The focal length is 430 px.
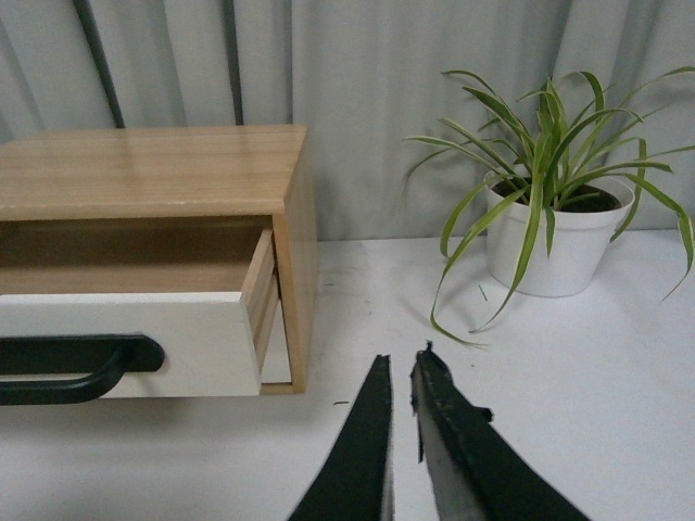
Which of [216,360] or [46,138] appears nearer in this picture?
[216,360]

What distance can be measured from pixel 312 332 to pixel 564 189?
0.37 m

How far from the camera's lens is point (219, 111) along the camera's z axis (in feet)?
1.90

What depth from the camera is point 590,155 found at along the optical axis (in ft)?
1.85

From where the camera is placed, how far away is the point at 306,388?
0.45 m

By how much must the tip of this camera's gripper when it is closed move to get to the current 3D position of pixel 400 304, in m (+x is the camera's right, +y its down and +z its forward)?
(0.061, 0.029, 0.475)

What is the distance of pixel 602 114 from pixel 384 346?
0.34 metres

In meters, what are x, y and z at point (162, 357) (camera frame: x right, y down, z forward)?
(-0.111, 0.055, 0.257)

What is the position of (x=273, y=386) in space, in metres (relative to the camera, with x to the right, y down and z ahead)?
(-0.074, 0.121, 0.430)

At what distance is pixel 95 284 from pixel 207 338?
19.7 cm

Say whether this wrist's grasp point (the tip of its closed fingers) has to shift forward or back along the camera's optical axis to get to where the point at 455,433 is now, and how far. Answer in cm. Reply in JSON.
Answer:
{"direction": "back", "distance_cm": 2.8}

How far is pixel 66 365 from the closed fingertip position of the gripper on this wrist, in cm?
23.9

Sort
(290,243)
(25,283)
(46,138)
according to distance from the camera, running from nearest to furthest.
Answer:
1. (290,243)
2. (25,283)
3. (46,138)

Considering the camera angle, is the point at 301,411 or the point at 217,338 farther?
the point at 301,411

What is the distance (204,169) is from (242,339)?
0.21m

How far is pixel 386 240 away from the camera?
2.397 ft

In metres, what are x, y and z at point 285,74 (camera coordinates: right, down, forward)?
(-0.082, -0.250, 0.563)

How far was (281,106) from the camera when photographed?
0.59 metres

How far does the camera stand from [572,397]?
435 millimetres

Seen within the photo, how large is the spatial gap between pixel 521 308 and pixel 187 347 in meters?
0.44

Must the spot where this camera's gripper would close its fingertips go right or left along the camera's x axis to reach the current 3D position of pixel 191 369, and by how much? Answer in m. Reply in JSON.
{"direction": "left", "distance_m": 0.104}

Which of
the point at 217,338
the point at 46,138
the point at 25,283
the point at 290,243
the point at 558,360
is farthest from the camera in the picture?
the point at 46,138

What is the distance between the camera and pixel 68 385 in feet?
0.75

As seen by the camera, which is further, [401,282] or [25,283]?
[401,282]

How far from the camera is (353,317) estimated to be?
0.55 metres

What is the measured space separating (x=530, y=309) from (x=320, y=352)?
0.28 meters

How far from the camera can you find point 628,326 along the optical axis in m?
0.53
